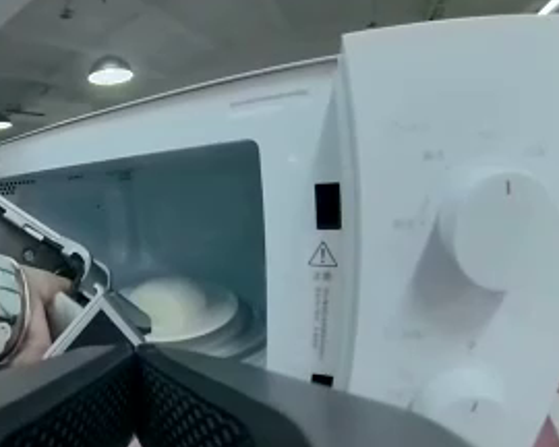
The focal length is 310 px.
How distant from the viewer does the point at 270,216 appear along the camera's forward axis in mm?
165

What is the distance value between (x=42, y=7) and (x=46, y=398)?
3.843m

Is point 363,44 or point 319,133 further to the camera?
point 319,133

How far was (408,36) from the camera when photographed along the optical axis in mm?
110

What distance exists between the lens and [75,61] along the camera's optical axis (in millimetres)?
3349

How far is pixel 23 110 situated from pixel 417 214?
5.836m

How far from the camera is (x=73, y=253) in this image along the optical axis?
16.3 cm

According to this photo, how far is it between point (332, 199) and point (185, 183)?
0.325 meters

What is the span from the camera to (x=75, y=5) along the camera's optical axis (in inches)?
92.67

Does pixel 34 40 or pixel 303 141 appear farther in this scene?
pixel 34 40

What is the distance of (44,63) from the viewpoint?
3095 millimetres

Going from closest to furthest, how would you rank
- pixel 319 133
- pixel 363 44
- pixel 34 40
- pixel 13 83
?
pixel 363 44, pixel 319 133, pixel 34 40, pixel 13 83

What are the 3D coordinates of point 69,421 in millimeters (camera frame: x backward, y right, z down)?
(-60, -47, 53)

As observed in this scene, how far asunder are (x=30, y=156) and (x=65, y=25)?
393.2 centimetres

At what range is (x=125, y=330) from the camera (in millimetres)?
132

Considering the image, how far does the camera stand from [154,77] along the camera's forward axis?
465.0 centimetres

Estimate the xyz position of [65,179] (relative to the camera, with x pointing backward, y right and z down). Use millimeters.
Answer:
(-321, -259, -55)
